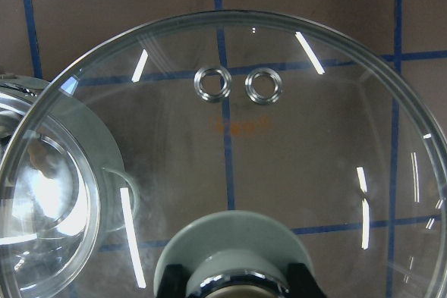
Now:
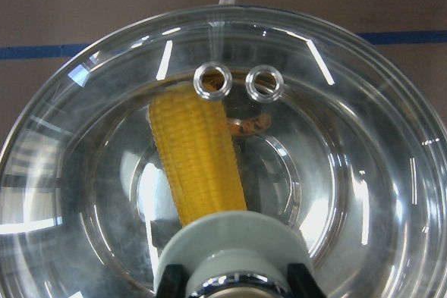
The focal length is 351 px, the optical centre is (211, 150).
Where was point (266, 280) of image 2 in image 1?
moved
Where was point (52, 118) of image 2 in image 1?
out of view
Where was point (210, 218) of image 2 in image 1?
moved
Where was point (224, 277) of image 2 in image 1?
moved
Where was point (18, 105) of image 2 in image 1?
out of view
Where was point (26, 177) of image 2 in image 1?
out of view
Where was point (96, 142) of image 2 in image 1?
out of view
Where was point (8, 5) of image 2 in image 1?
out of view
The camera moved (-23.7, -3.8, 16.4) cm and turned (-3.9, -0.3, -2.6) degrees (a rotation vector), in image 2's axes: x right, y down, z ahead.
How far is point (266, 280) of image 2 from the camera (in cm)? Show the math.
Match in image 1: it moved, so can't triangulate
Estimated depth ≈ 12.5 cm
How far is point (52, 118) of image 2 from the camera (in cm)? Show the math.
Match in image 1: out of view, so can't triangulate
Estimated depth ≈ 17.0 cm
